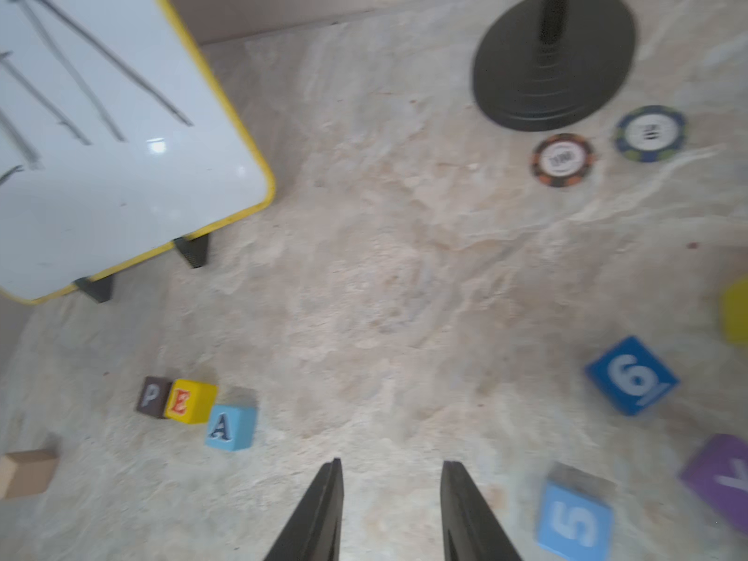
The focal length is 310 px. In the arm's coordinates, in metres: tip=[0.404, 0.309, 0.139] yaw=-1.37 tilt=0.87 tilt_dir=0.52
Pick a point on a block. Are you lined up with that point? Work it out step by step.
Block: at (627, 372)
Where the gripper would land, going straight down: (457, 448)
Error right in the image ~ 0.098 m
Error up in the image ~ 0.039 m
Image right, in the arm's axes = (cos(yaw), sin(yaw)) = (cos(-1.37), sin(-1.37)) = (0.199, -0.980)
Image up, in the arm's axes = (-sin(yaw), cos(yaw)) = (0.980, 0.199)
Move = error right * image right + error up * image up = 0.098 * (0.199, -0.980) + 0.039 * (0.980, 0.199) = (0.058, -0.088) m
New position = tip + move = (0.404, 0.309) + (0.058, -0.088) = (0.462, 0.221) m
Length of the move = sqrt(0.058**2 + (-0.088)**2) = 0.105 m
Lined up (within 0.02 m)? 0.105 >= 0.02, so no
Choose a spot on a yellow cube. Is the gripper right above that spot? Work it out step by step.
Yellow cube: at (191, 400)
Where the gripper would land, going straight down: (457, 448)
Error right in the image ~ -0.216 m
Error up in the image ~ 0.029 m
Image right, in the arm's axes = (cos(yaw), sin(yaw)) = (cos(-1.37), sin(-1.37)) = (0.199, -0.980)
Image up, in the arm's axes = (-sin(yaw), cos(yaw)) = (0.980, 0.199)
Move = error right * image right + error up * image up = -0.216 * (0.199, -0.980) + 0.029 * (0.980, 0.199) = (-0.015, 0.217) m
New position = tip + move = (0.404, 0.309) + (-0.015, 0.217) = (0.389, 0.526) m
Length of the move = sqrt((-0.015)**2 + 0.217**2) = 0.218 m
Lined up (within 0.02 m)? 0.218 >= 0.02, so no
